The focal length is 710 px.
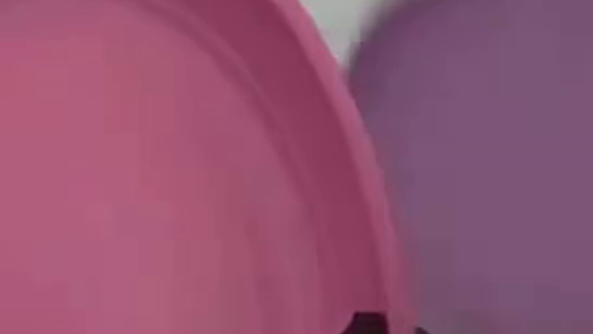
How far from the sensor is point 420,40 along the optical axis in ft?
0.869

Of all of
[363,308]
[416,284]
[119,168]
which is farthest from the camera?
[416,284]

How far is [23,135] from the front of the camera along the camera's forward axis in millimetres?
150

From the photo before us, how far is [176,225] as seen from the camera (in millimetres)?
135

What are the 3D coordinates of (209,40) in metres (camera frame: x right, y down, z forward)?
(-0.016, -0.023, 0.134)

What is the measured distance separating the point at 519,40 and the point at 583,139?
0.047 meters

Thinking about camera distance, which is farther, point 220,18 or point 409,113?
point 409,113

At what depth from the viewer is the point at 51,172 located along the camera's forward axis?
0.147 metres

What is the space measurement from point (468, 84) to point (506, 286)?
79 mm

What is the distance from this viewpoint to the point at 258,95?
0.424 ft

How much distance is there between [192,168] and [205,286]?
0.074 ft

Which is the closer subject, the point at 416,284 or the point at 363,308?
the point at 363,308

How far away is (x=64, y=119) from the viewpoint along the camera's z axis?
14.6 centimetres

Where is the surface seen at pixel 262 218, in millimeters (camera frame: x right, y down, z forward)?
(-6, 10, 129)

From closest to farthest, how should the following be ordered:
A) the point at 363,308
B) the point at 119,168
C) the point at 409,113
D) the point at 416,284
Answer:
the point at 363,308, the point at 119,168, the point at 416,284, the point at 409,113

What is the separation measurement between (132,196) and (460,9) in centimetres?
17.3

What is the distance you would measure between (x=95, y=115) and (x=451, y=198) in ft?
0.427

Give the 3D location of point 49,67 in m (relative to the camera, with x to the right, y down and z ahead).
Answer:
(-0.051, -0.020, 0.149)

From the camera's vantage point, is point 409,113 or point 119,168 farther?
point 409,113

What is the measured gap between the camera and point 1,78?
0.502ft

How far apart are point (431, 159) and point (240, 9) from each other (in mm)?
133

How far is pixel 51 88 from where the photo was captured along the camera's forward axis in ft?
0.486

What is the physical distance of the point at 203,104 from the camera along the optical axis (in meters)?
0.135
